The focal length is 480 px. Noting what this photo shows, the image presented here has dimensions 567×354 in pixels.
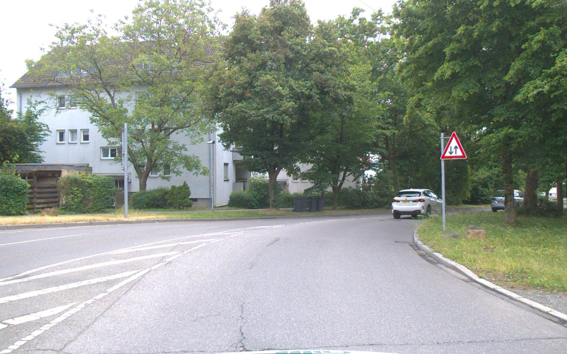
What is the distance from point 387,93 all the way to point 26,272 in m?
31.0

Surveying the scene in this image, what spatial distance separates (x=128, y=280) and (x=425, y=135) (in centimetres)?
3250

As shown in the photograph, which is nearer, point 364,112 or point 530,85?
point 530,85

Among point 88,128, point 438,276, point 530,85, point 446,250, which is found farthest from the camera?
point 88,128

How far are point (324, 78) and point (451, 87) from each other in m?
8.87

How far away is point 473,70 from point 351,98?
11.4 meters

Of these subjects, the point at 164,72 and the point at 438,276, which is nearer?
the point at 438,276

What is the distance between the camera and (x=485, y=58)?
13999 millimetres

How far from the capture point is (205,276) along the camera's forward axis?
7455 mm

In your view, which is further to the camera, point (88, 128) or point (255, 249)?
point (88, 128)

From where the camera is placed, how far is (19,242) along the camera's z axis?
428 inches

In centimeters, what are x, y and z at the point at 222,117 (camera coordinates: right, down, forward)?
(-403, -334, 2933)

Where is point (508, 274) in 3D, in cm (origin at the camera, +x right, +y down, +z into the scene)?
(361, 157, 781)

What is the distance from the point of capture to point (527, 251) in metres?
8.78

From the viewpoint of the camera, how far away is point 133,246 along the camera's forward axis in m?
10.5

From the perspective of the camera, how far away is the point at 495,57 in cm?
1604

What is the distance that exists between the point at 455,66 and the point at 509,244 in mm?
5572

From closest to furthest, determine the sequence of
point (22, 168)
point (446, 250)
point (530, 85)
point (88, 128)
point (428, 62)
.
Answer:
point (446, 250)
point (530, 85)
point (428, 62)
point (22, 168)
point (88, 128)

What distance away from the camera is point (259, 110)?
22936mm

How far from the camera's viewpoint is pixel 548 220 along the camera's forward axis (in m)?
17.4

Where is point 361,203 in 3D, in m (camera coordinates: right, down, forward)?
(5.00, 1.89, 32.62)

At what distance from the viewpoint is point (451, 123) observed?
737 inches

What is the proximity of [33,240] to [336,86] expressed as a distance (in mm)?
16892
